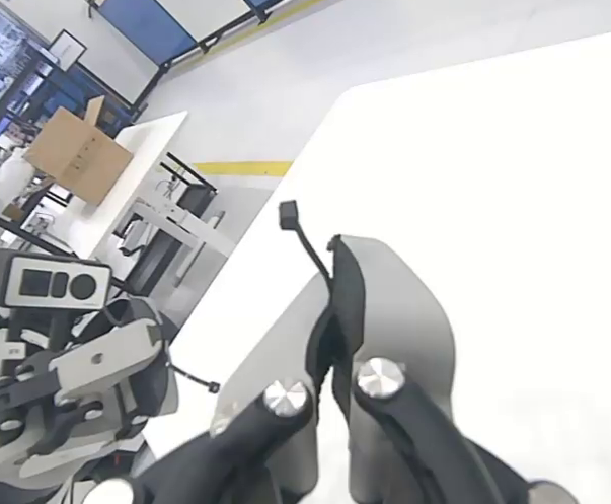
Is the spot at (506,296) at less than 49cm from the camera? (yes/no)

yes

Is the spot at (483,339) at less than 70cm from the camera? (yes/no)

yes

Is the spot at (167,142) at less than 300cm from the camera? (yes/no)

yes

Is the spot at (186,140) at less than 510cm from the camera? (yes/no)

yes

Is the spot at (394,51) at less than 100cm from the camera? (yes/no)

no

